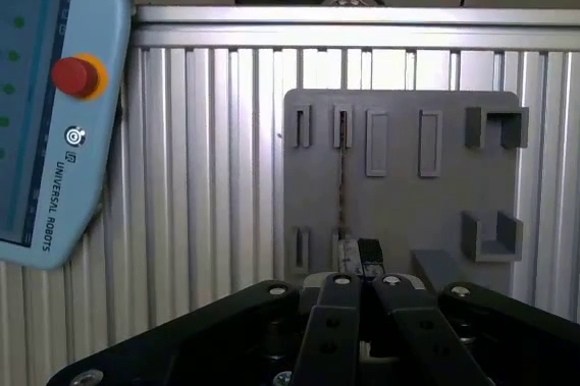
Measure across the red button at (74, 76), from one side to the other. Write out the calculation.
True size: about 2.8 cm
Opposite edges: (69, 94), (81, 59)
Size in the image = sqrt((81 - 69)^2 + (94 - 59)^2) = 37 px
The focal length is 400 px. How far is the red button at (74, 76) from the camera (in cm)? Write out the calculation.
Distance from the camera = focal length * true size / size in the image = 400 * 2.8 / 37 = 30.3 cm
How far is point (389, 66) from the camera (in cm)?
35.9
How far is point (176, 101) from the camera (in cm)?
36.3
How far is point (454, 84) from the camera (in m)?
0.361
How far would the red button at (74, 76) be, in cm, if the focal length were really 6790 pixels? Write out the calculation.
Distance from the camera = focal length * true size / size in the image = 6790 * 2.8 / 37 = 513.8 cm
